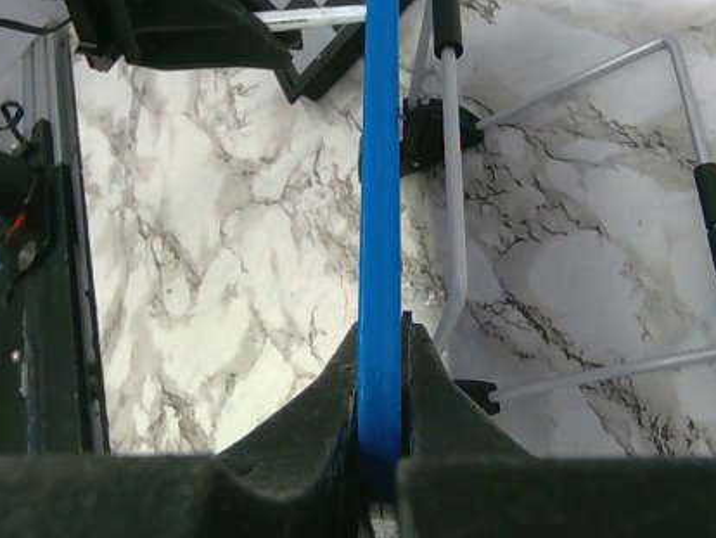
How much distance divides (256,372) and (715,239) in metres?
0.267

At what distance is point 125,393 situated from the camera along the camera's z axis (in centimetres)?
50.0

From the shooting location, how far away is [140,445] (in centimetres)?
46.9

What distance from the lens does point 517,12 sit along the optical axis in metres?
0.362

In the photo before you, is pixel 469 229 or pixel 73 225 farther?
pixel 73 225

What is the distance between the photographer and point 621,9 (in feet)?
1.043

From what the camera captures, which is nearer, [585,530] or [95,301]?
[585,530]

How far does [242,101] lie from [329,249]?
0.179 metres

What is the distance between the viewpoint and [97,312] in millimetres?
565

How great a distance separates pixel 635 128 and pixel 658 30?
52mm

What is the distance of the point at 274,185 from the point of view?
18.15 inches

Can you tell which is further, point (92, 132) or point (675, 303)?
point (92, 132)

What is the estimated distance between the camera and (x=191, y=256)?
0.500 m

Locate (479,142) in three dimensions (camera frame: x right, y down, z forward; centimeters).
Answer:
(6.4, -6.6, 35.1)

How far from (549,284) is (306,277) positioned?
159mm

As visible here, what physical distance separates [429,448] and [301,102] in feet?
1.360

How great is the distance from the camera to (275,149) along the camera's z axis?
1.551 feet

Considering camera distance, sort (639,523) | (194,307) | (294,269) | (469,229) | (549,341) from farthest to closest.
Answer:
1. (194,307)
2. (294,269)
3. (469,229)
4. (549,341)
5. (639,523)

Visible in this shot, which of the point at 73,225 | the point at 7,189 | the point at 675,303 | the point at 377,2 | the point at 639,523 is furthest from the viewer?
the point at 7,189

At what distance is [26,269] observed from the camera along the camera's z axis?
0.665m

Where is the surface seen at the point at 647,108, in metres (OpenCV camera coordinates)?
(0.130, -0.072, 0.292)

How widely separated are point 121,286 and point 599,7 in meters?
0.407

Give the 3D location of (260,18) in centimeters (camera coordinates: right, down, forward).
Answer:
(-5.0, -13.0, 35.4)
